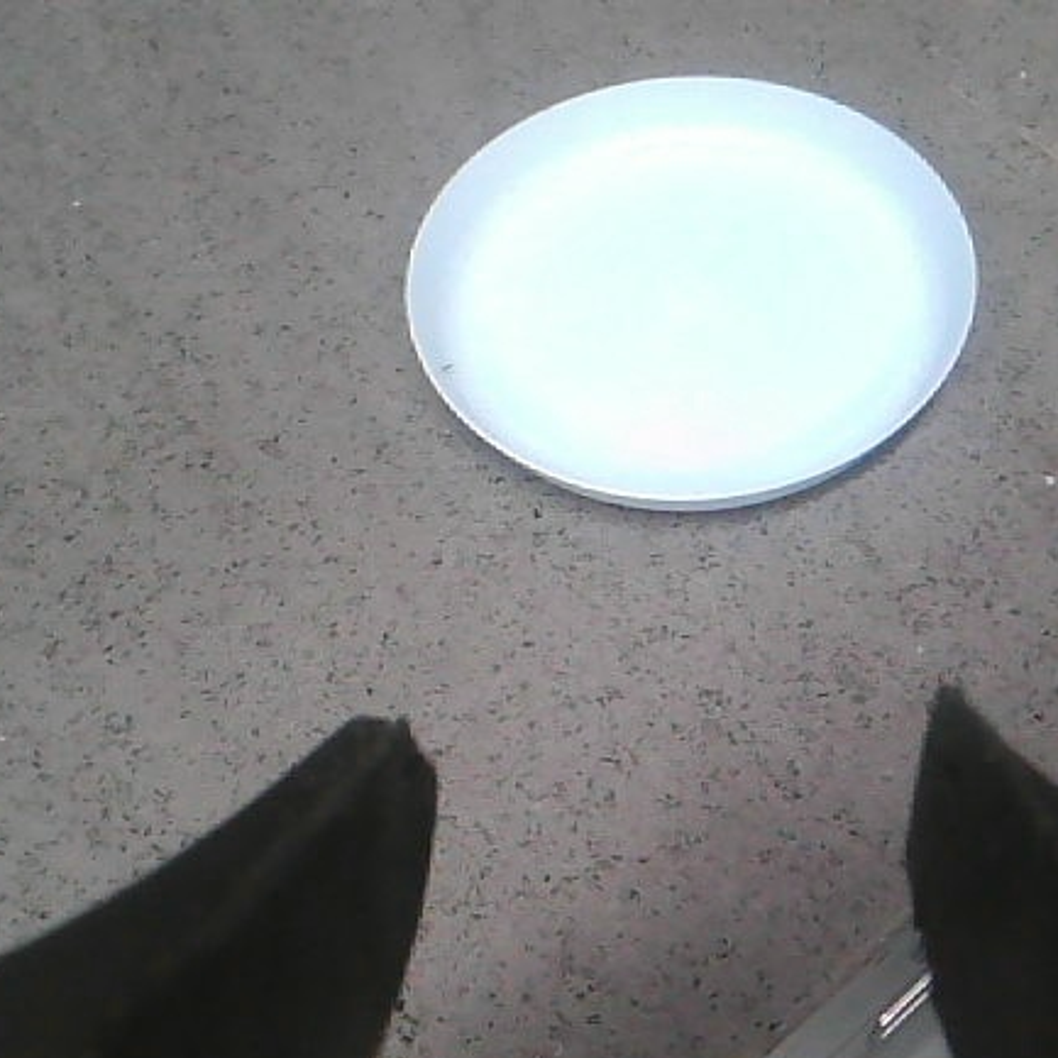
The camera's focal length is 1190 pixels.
To pick up the plate, how wide is it across? I need it in inches.
Answer:
7.2in
depth of the plate
I need it in inches.
Answer:
15.9in
